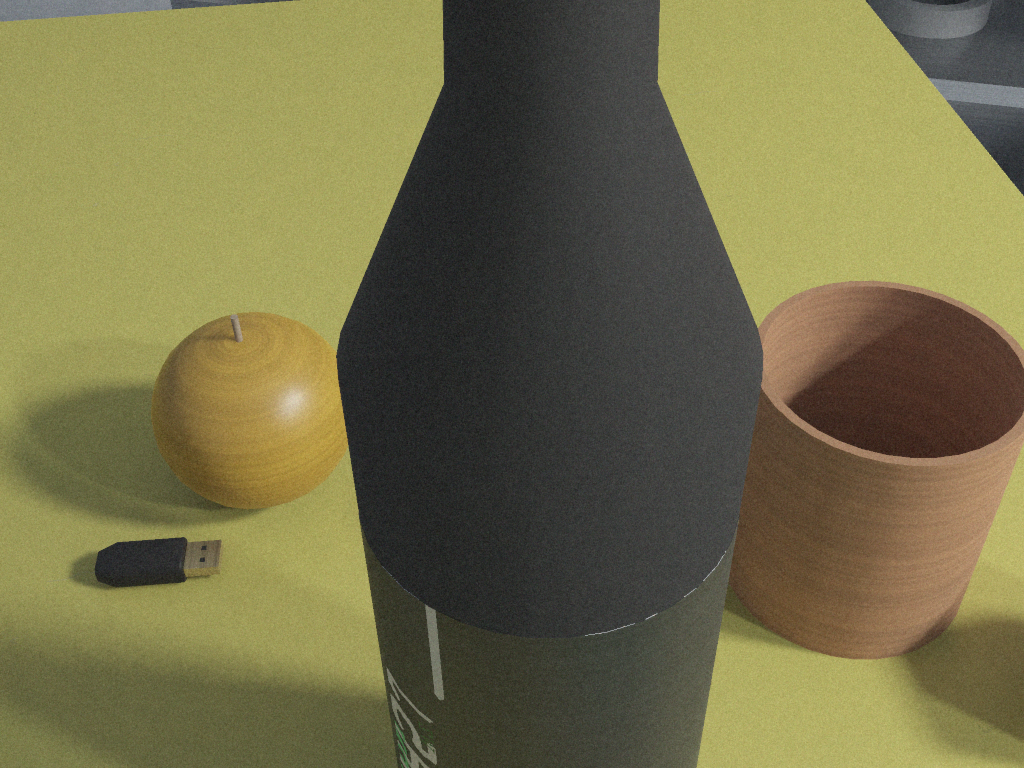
Tell me the distance from the viewpoint to the mug at (861,514).
1. 33.7 centimetres
2. 24.1 centimetres
-> 1
Estimate, in the real 3D scene, the distance from the point at (543,211) to the mug at (861,514).
1. 2.7 centimetres
2. 10.4 centimetres
3. 20.2 centimetres
4. 5.3 centimetres
-> 3
How far does the plug at (157,561) lie from the point of view of this shot?
1. 61.7 centimetres
2. 40.2 centimetres
-> 2
Quick one: the point at (670,270) nearer the lens than the point at (333,334)?
1. Yes
2. No
-> 1
